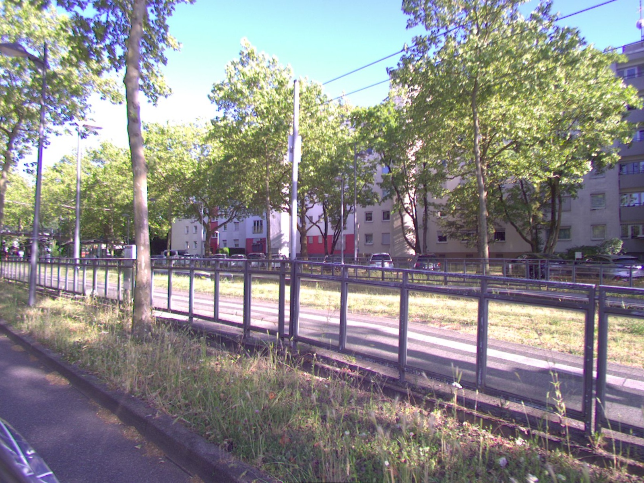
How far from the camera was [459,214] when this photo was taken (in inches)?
1590

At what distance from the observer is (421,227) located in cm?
3730

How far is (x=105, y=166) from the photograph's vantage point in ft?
135

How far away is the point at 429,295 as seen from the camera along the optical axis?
497 inches

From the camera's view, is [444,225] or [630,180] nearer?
[630,180]

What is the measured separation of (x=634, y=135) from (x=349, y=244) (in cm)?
3587

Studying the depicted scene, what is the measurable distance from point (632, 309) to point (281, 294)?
372 inches

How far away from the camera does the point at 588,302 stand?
31.9 feet

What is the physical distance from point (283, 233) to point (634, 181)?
38.1 meters

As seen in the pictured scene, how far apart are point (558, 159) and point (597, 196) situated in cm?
1835

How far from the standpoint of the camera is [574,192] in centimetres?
3230

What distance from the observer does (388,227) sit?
48957mm

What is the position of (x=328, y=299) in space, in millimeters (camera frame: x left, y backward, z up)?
(-189, -11772, -1647)

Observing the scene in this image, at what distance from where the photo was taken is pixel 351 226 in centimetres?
5227

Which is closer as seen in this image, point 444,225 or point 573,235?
point 573,235

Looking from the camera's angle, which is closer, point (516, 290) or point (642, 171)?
point (516, 290)

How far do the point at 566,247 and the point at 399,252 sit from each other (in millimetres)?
15759

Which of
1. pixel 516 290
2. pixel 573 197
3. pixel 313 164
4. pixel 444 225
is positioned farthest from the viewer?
pixel 444 225

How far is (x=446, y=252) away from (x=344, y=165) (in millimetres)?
21999

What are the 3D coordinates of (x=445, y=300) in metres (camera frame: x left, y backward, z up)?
(-3.63, -11.71, -1.69)

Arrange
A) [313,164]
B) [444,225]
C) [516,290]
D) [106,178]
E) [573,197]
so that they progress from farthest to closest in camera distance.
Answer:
[444,225] > [106,178] > [573,197] > [313,164] > [516,290]

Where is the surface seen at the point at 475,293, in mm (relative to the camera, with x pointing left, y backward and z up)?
(-4489, -11602, -1465)

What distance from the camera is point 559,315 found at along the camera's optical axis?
333 inches
